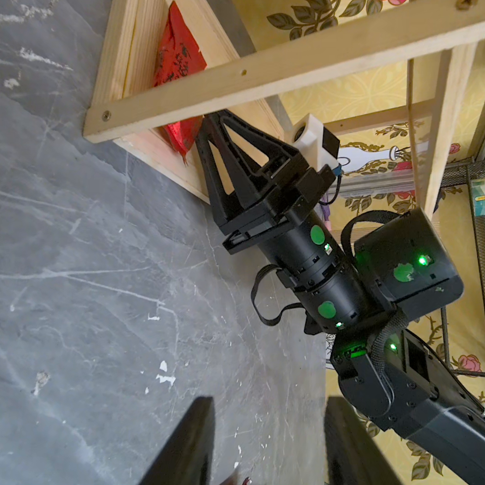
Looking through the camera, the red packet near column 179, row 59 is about 22.3 cm away.
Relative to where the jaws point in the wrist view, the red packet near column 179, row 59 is 9.8 cm up.
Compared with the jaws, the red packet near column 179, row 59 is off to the left.
